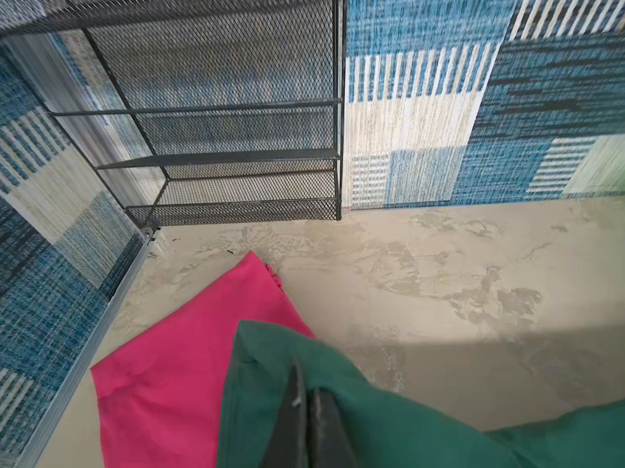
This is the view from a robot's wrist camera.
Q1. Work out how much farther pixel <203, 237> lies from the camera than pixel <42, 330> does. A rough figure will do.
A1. 0.14 meters

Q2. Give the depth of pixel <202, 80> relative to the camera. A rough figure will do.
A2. 0.39 meters

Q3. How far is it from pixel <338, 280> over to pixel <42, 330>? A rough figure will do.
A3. 0.43 meters

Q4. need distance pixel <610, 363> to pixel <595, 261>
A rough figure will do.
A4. 0.16 meters

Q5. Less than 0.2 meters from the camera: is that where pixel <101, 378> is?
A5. No

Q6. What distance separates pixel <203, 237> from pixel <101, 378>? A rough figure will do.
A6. 0.26 meters

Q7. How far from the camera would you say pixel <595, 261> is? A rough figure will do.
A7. 0.41 meters

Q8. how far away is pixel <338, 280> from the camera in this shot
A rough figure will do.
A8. 0.42 meters

